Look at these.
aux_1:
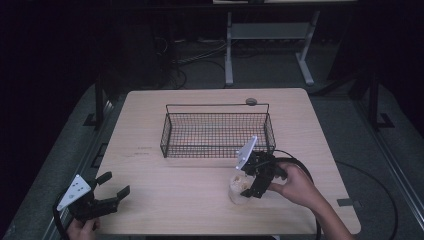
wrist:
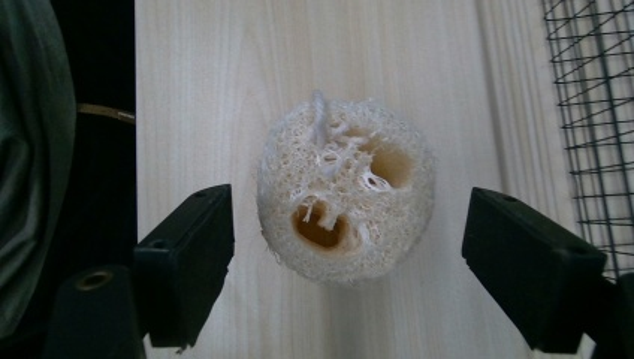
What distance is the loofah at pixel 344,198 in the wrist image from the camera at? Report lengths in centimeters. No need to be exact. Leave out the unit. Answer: 10
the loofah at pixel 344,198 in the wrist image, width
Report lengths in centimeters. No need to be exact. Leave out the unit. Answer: 6
